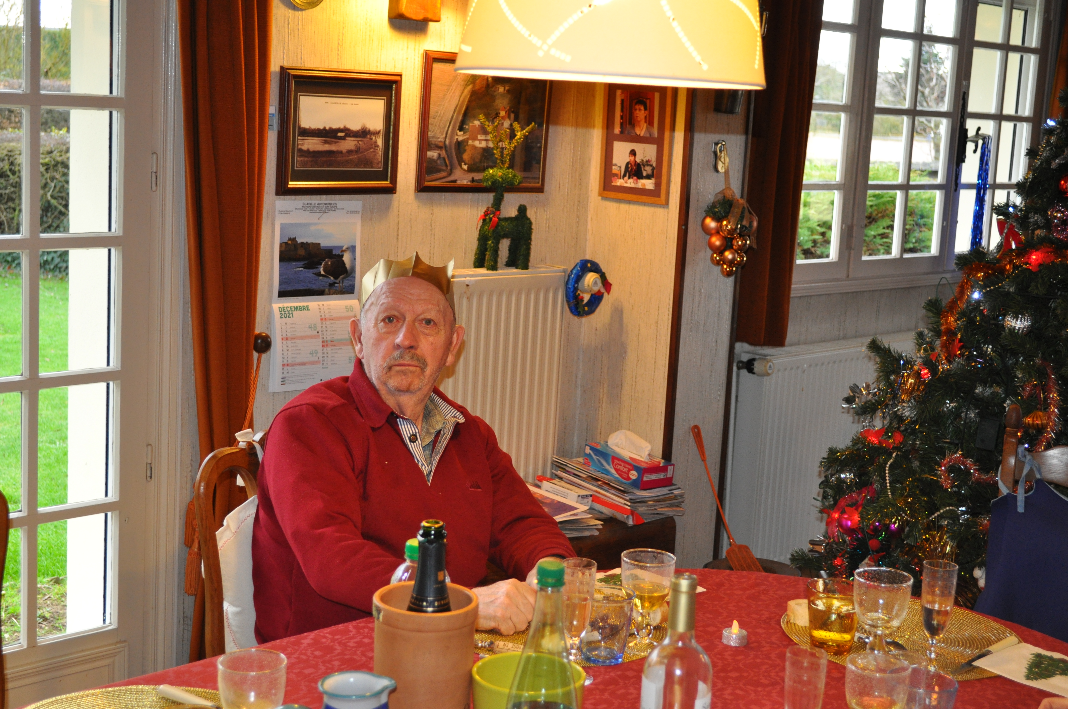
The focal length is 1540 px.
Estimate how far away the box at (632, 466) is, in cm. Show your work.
Edges: (584, 455), (673, 479)
Actual size ≈ 23.5 cm
Apparent size = sqrt((673 - 584)^2 + (479 - 455)^2) = 92 px
Distance from the camera = focal length * actual size / apparent size = 1540 * 23.5 / 92 = 393.4 cm
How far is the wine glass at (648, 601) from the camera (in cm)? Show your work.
Edges: (646, 548), (646, 643)
Actual size ≈ 14.2 cm
Apparent size = 643 - 548 = 95 px
Distance from the camera = focal length * actual size / apparent size = 1540 * 14.2 / 95 = 230.2 cm
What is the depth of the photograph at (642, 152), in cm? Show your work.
Edges: (641, 85), (633, 201)
Actual size ≈ 30.2 cm
Apparent size = sqrt((641 - 633)^2 + (201 - 85)^2) = 116 px
Distance from the camera = focal length * actual size / apparent size = 1540 * 30.2 / 116 = 400.9 cm
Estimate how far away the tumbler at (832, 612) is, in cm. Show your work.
Edges: (830, 578), (835, 655)
Actual size ≈ 11.7 cm
Apparent size = sqrt((835 - 830)^2 + (655 - 578)^2) = 77 px
Distance from the camera = focal length * actual size / apparent size = 1540 * 11.7 / 77 = 234.0 cm
